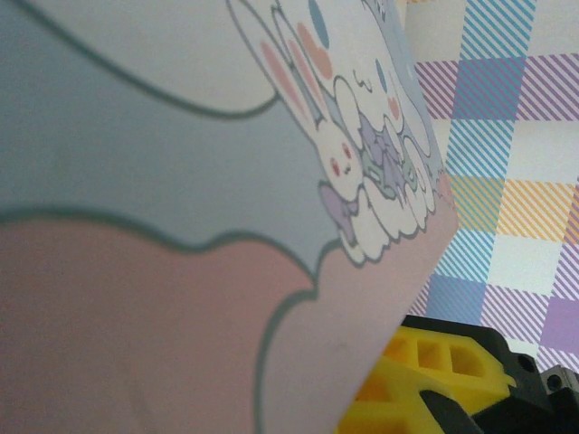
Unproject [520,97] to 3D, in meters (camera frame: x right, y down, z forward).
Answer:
(0.346, -0.177, 0.515)

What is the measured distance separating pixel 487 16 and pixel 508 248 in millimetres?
352

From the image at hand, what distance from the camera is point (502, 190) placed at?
1.802 feet

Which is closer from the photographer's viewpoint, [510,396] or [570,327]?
[510,396]

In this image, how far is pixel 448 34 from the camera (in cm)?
54.2

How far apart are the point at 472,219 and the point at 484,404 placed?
53.1 centimetres

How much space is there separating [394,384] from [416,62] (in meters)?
0.612

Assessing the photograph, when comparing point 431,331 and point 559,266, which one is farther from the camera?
point 559,266

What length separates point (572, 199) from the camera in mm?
510

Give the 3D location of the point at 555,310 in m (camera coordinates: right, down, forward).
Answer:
(0.423, 0.144, 0.547)

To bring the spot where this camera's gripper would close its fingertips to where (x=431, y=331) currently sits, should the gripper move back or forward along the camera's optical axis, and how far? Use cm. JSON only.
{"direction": "forward", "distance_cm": 3.1}

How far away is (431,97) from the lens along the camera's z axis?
1.875 feet

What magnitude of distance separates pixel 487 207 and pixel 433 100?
19.2 centimetres

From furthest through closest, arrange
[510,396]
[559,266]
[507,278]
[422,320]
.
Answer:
[507,278] → [559,266] → [422,320] → [510,396]

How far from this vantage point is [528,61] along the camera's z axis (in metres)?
0.502

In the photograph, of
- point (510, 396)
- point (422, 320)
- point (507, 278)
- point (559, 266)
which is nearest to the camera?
point (510, 396)

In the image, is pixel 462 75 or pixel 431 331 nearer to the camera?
pixel 431 331

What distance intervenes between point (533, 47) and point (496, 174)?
0.183 metres

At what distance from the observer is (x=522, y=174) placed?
1.748ft

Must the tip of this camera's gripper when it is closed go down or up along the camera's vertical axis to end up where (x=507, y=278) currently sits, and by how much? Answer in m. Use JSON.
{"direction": "down", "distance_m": 0.062}

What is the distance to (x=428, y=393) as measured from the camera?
0.061 m

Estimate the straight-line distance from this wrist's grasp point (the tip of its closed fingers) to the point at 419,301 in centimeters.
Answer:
61.8

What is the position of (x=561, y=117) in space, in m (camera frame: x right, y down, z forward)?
(0.392, -0.143, 0.497)

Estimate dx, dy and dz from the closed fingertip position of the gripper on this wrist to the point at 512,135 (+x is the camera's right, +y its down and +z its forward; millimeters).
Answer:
(343, -160, 436)

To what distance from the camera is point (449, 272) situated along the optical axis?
0.612 meters

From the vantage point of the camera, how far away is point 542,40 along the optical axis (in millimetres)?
490

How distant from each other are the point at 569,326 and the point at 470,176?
0.275m
